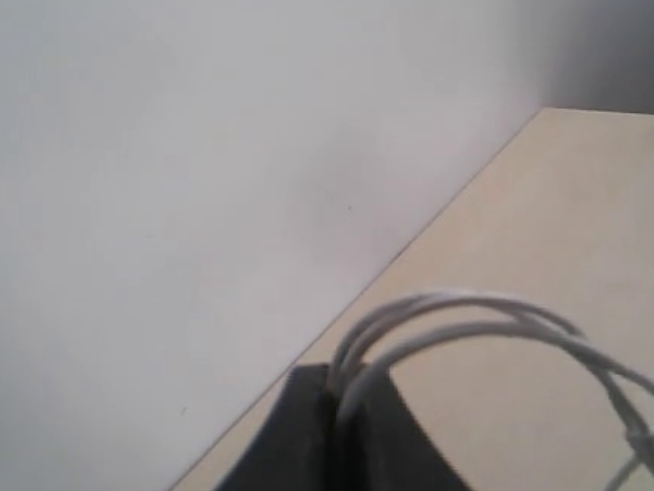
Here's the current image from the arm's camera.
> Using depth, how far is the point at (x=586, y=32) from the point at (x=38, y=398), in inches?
My estimate is 29.7in.
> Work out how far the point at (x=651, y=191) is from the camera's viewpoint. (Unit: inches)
Maybe 26.9in.
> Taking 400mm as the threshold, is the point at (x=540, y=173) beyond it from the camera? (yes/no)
Yes.
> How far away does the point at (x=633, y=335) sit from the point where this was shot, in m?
Estimated at 0.548m.
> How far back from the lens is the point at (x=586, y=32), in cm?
91.3cm or so.
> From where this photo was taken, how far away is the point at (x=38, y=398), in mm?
461mm.
